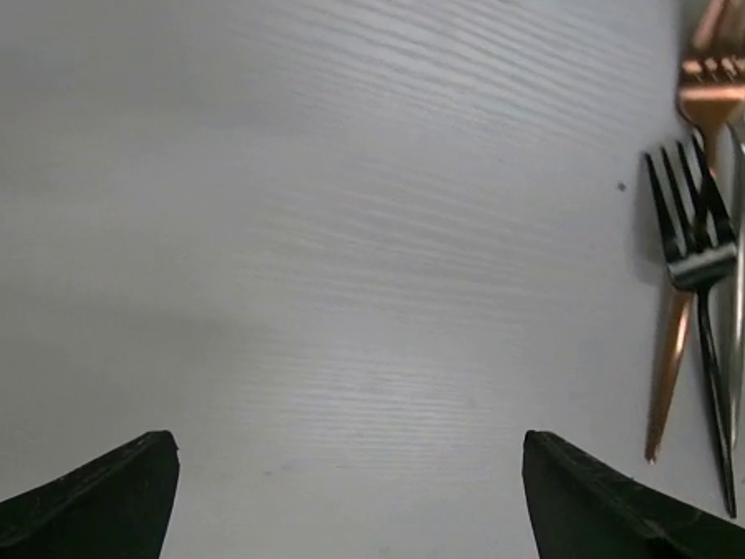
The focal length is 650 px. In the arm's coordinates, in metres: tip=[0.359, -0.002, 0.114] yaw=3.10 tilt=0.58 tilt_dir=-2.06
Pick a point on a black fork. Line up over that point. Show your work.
Black fork: at (702, 258)
Spot straight below the gripper: (279, 324)
Gap right in the picture ≈ 0.169 m
Gap up in the picture ≈ 0.019 m
Picture right, in the arm's axes = (cos(yaw), sin(yaw)) = (cos(3.10), sin(3.10)) = (-0.999, 0.042)
Picture up, in the arm's axes = (-sin(yaw), cos(yaw)) = (-0.042, -0.999)
Move = gap right * picture right + gap up * picture up = 0.169 * (-0.999, 0.042) + 0.019 * (-0.042, -0.999) = (-0.170, -0.012) m
Target = tip + move = (0.359, -0.002) + (-0.170, -0.012) = (0.189, -0.014) m
Distance to move = sqrt((-0.170)^2 + (-0.012)^2) = 0.170 m
Lined up before moving (within 0.02 m)? 0.170 >= 0.02, so no
